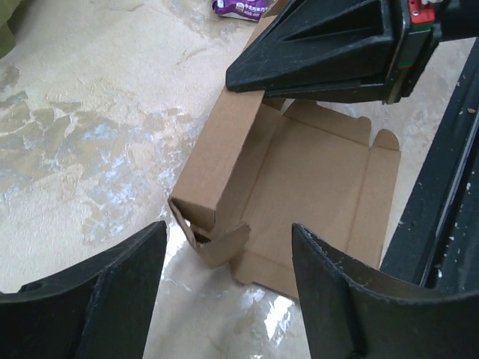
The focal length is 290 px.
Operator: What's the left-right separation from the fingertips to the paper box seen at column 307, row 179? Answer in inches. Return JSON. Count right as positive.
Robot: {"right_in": 2.4}
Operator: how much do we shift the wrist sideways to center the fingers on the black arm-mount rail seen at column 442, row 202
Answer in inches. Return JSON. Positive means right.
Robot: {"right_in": 7.2}
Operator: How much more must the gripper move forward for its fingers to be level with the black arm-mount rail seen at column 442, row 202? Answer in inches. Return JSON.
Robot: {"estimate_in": 2.9}
